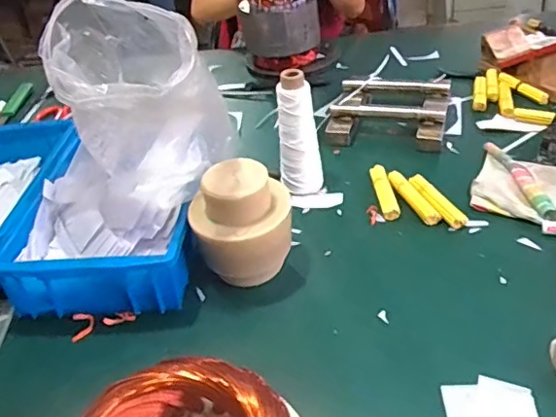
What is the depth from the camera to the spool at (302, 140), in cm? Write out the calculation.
Opposite edges: (288, 69), (304, 195)
Real size across the line of sight ≈ 16.8 cm
Size in the image = √((304 − 288)² + (195 − 69)²) = 127 px
Focal length ≈ 560 px
Depth = focal length × real size ÷ size in the image = 560 × 16.8 ÷ 127 = 74.1 cm
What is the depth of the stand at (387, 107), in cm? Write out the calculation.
Opposite edges: (327, 110), (446, 117)
Real size across the line of sight ≈ 19.3 cm
Size in the image = √((446 − 327)² + (117 − 110)²) = 119 px
Depth = focal length × real size ÷ size in the image = 560 × 19.3 ÷ 119 = 90.8 cm
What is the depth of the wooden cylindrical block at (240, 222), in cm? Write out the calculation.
Opposite edges: (240, 157), (240, 288)
Real size across the line of sight ≈ 14.5 cm
Size in the image = 288 − 157 = 131 px
Depth = focal length × real size ÷ size in the image = 560 × 14.5 ÷ 131 = 62.0 cm
